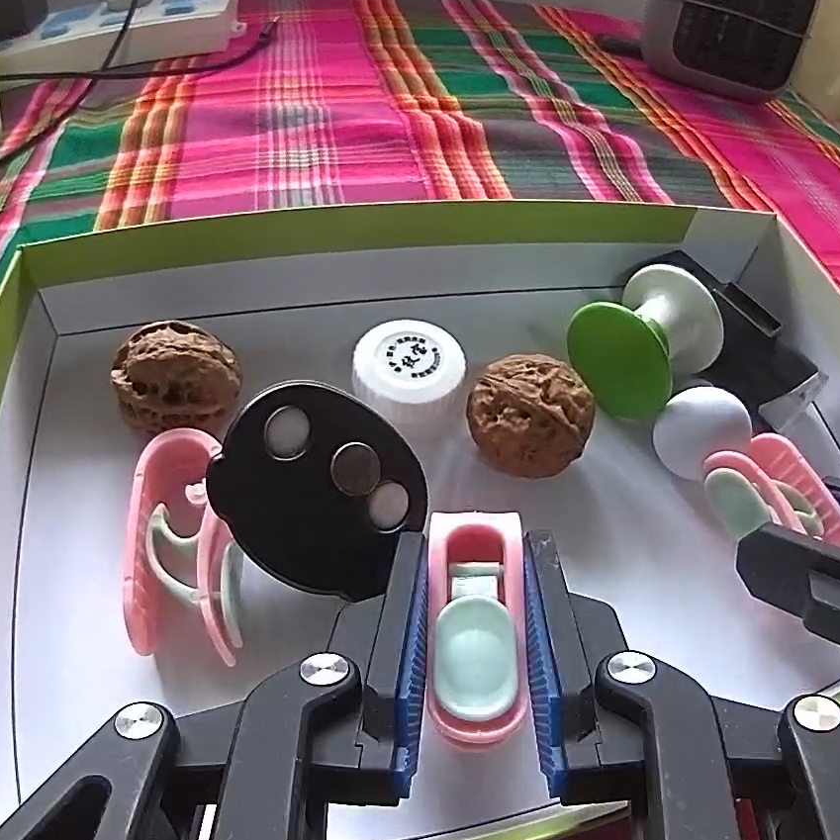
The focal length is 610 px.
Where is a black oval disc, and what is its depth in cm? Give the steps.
Position in the image: (317, 485)
Edge pixels: (269, 572), (367, 405)
Apparent size = √((367 − 269)² + (572 − 405)²) = 194 px
Actual size ≈ 3.9 cm
Distance = focal length × actual size / apparent size = 610 × 3.9 / 194 = 12.3 cm
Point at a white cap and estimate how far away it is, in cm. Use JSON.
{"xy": [411, 365], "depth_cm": 14.2}
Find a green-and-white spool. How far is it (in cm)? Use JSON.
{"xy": [633, 348], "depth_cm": 14.8}
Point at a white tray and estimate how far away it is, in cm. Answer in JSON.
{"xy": [317, 216], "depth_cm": 14.9}
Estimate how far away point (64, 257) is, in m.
0.13
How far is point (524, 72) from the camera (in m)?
0.32
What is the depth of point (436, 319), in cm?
17.6
